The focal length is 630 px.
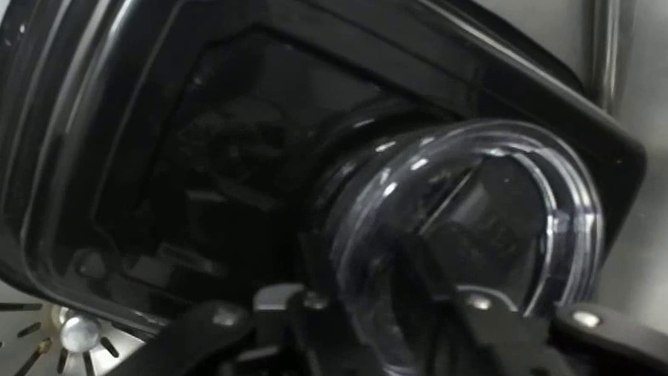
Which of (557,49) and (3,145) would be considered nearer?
(3,145)

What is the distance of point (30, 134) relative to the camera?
0.492 feet

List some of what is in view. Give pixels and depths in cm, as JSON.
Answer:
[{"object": "black tray", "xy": [226, 120], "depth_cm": 16.4}, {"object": "drain", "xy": [13, 343], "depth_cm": 20.4}]

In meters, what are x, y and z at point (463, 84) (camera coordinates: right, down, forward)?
(0.035, -0.028, 0.178)

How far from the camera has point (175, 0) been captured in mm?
149

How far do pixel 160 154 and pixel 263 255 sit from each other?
4.3 centimetres

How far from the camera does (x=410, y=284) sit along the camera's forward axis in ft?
0.525

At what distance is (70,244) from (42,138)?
0.096ft

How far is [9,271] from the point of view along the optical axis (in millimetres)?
161

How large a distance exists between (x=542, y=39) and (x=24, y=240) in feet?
0.656

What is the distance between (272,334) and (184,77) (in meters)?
0.071

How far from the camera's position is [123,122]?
0.500 ft

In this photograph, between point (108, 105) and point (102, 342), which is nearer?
point (108, 105)

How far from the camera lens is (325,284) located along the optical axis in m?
0.136

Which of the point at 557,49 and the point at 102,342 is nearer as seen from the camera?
the point at 102,342

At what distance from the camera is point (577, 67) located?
265 mm

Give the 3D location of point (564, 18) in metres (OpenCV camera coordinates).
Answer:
(0.086, -0.064, 0.254)

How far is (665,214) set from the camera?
0.298 m
